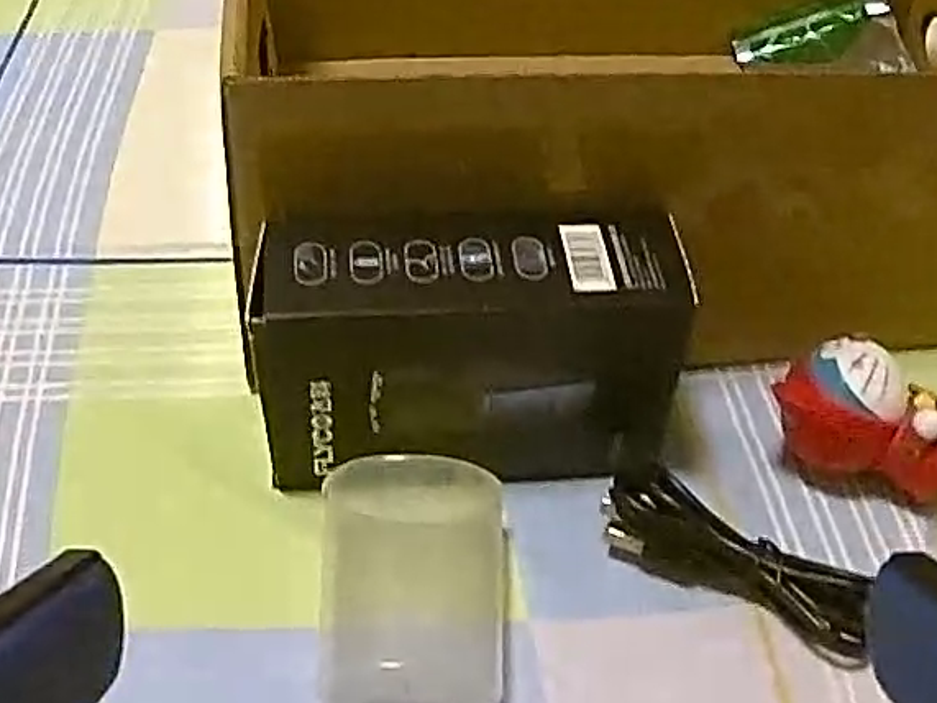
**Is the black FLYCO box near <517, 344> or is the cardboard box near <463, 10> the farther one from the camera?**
cardboard box

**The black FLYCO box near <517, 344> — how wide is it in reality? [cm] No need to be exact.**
8

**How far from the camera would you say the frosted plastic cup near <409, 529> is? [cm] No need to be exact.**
37

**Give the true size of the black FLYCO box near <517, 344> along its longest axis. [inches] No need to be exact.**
5

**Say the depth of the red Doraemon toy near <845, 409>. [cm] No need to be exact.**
38

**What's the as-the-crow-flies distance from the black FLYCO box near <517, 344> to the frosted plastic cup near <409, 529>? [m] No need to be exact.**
0.07

